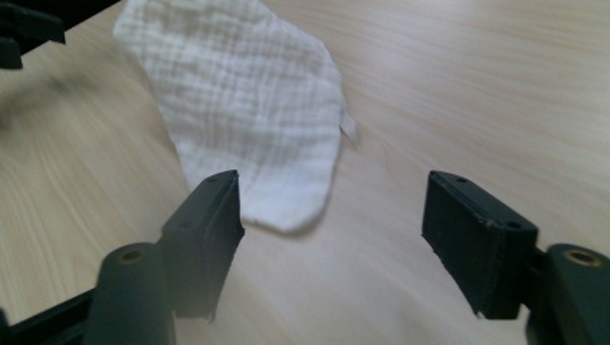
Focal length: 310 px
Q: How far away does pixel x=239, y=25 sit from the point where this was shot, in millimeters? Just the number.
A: 201
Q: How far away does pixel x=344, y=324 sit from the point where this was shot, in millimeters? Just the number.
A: 145
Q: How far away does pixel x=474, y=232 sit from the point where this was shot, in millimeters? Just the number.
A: 73
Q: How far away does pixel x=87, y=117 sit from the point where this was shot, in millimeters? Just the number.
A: 298
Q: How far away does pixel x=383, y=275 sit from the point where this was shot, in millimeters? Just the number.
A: 155
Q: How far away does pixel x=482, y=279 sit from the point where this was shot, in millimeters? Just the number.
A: 71
